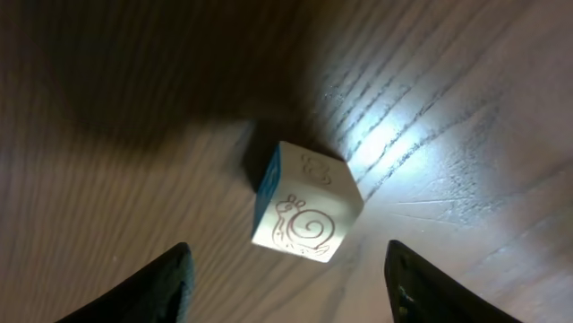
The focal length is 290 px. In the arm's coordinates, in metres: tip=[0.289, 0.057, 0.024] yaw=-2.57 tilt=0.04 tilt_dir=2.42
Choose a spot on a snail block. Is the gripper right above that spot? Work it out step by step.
Snail block: pixel (309, 205)
Spot straight below the gripper: (283, 249)
Error right in the picture: about 0.009 m
Error up in the picture: about 0.019 m
Picture right, in the arm's axes = (cos(yaw), sin(yaw)) = (cos(-2.57), sin(-2.57)) = (-0.841, -0.541)
Picture up, in the arm's axes = (-sin(yaw), cos(yaw)) = (0.541, -0.841)
Move = error right * picture right + error up * picture up = 0.009 * (-0.841, -0.541) + 0.019 * (0.541, -0.841) = (0.003, -0.021) m
Target = tip + move = (0.289, 0.057) + (0.003, -0.021) = (0.292, 0.036) m
Length of the move = sqrt(0.003^2 + (-0.021)^2) = 0.021 m
Lined up (within 0.02 m)? 0.021 >= 0.02, so no
